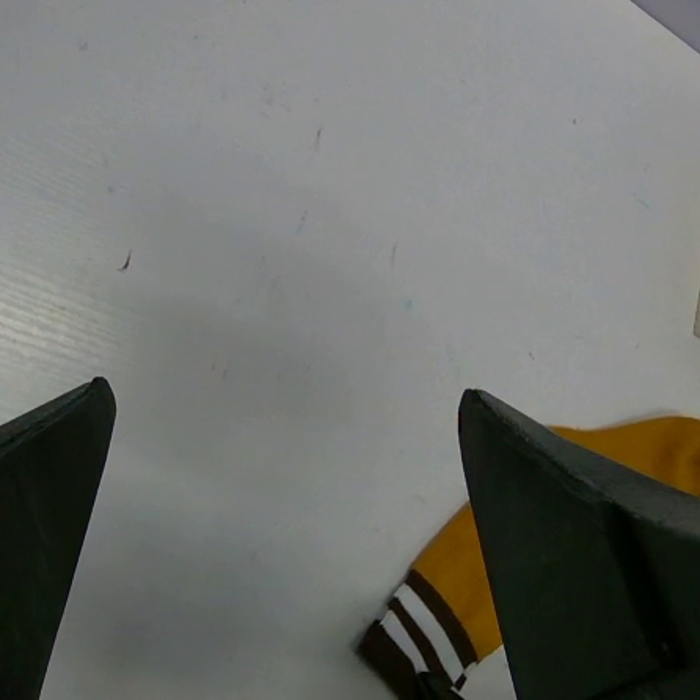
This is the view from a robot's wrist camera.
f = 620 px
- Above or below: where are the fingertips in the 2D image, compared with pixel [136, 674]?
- above
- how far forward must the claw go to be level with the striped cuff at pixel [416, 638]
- 0.3 inches
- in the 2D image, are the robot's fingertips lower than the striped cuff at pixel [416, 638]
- no
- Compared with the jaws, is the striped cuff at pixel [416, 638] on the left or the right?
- right
